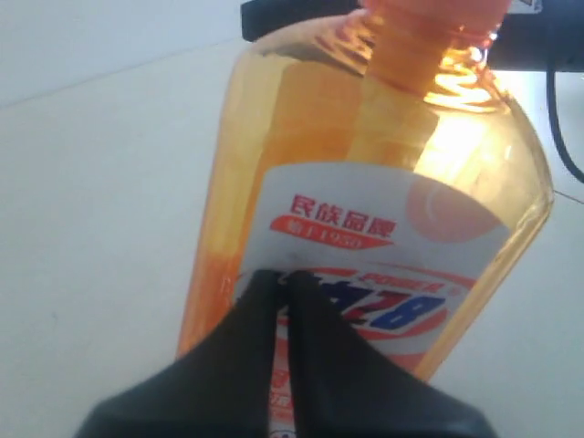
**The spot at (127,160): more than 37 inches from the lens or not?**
no

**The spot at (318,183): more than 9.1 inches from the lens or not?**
no

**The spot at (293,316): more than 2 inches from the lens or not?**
yes

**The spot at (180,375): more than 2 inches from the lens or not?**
yes

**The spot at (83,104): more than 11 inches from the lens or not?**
yes

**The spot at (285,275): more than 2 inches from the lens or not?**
yes

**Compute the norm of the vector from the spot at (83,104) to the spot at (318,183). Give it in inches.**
approximately 16.9 inches

